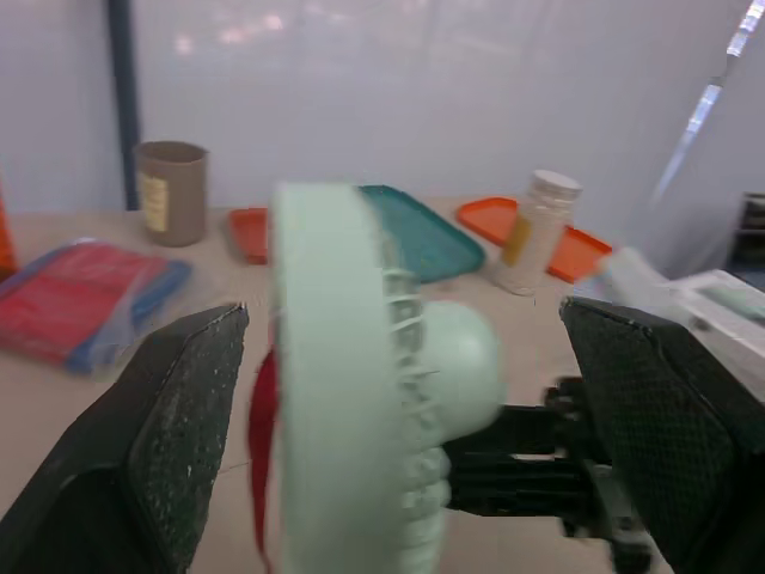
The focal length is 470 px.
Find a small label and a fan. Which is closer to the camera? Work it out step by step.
Small label: at (152, 185), depth ≈ 46.9 cm
Fan: at (389, 376), depth ≈ 8.8 cm
Depths: 8.8 < 46.9
Closer: fan
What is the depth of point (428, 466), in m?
0.090
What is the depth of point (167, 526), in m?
0.064
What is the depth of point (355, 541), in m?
0.086
